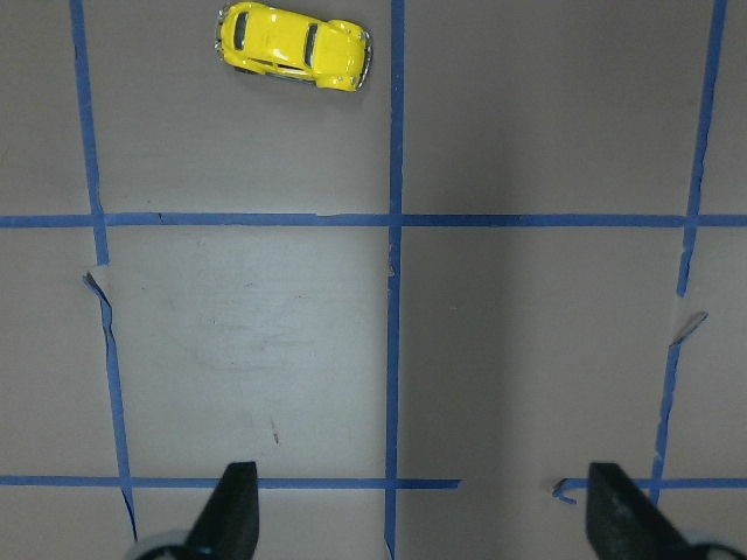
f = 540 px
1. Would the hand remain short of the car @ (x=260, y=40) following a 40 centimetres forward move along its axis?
No
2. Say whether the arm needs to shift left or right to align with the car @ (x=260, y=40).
Left
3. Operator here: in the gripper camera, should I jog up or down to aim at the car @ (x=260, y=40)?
Up
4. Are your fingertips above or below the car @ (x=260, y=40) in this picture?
Below
